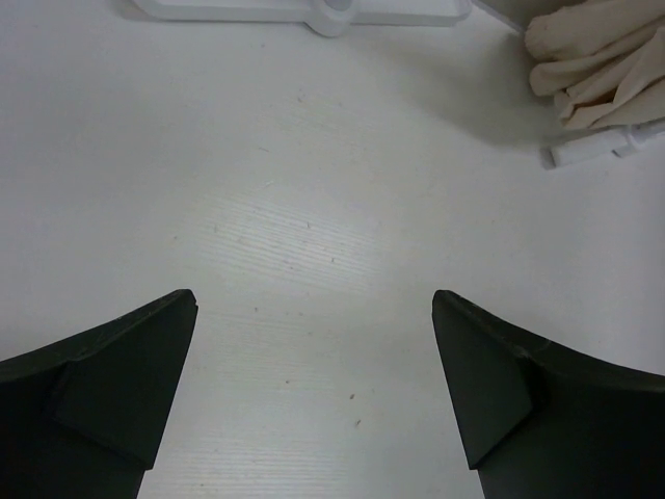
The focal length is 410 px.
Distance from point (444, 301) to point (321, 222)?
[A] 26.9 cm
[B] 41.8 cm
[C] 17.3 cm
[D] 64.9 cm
A
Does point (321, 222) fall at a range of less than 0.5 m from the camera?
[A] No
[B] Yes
B
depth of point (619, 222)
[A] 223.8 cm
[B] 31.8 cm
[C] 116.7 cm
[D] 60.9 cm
D
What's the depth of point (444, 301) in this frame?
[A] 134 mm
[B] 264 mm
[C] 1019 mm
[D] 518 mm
A
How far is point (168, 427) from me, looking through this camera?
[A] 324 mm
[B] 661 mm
A
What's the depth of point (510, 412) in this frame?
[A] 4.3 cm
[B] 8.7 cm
B
